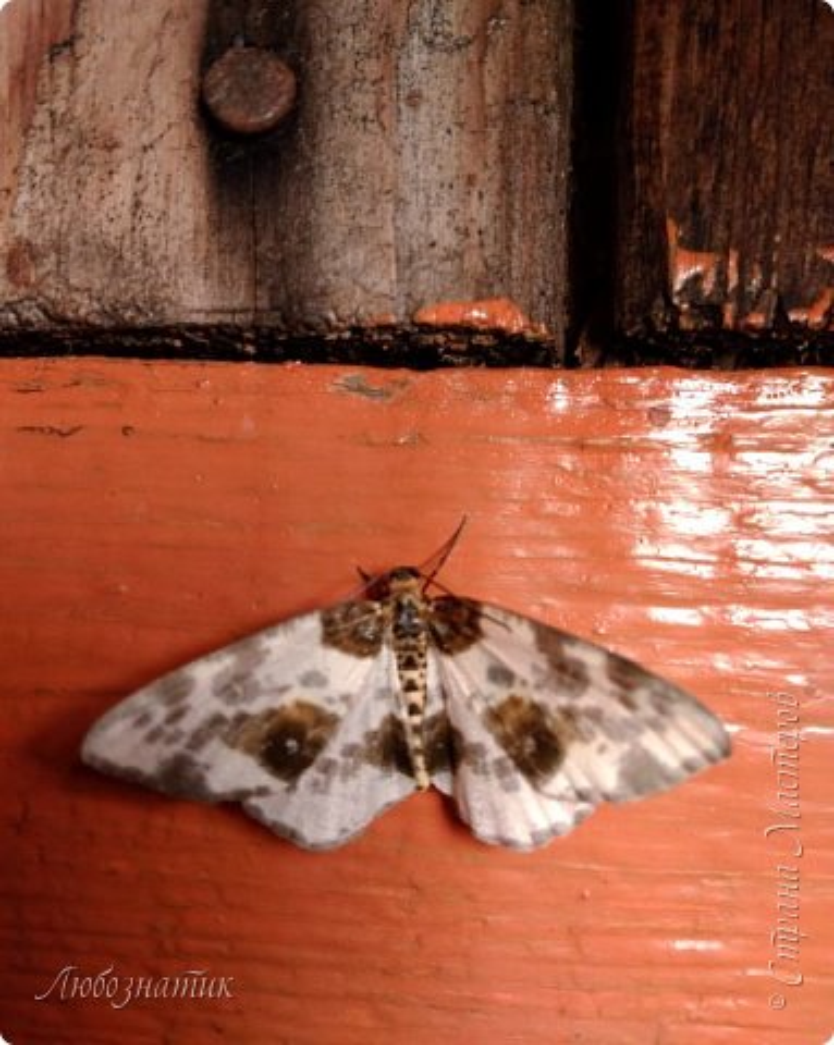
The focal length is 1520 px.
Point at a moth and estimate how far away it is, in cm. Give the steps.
Position in the image: (410, 721)
Endpoints: (88, 734), (719, 721)
Size in pixels = √((719 - 88)² + (734 - 721)²) = 631 px
Physical size ≈ 4.6 cm
Depth = focal length · physical size / size in pixels = 1520 · 4.6 / 631 = 11.1 cm
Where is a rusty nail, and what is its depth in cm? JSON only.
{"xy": [249, 90], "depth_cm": 11.0}
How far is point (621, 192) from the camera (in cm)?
11.0
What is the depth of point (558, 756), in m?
0.11
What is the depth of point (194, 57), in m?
0.11
